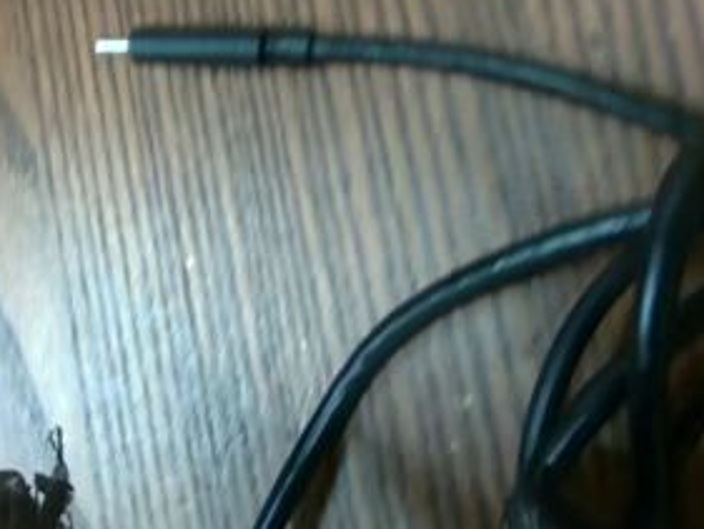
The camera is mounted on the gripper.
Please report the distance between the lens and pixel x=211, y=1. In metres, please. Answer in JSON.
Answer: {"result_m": 0.140}
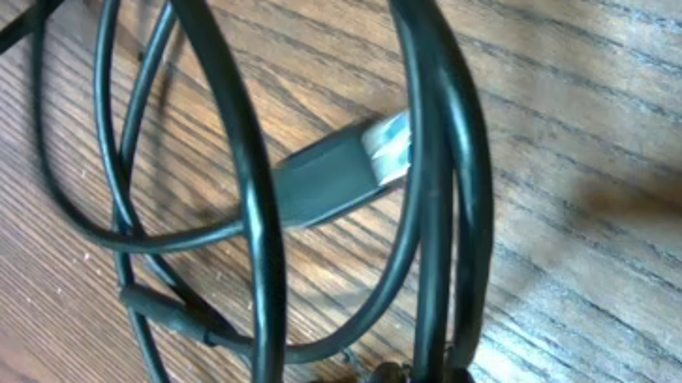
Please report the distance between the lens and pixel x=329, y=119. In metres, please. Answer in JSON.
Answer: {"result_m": 0.140}
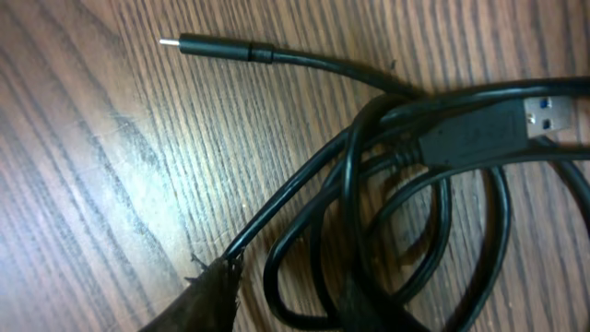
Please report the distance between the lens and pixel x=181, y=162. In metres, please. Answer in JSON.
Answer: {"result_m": 0.116}
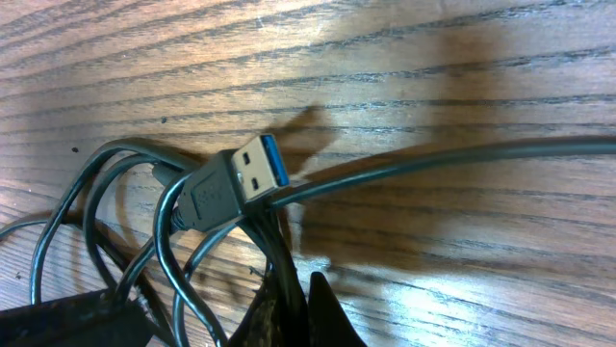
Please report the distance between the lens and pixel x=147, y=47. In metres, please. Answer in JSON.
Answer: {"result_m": 0.104}
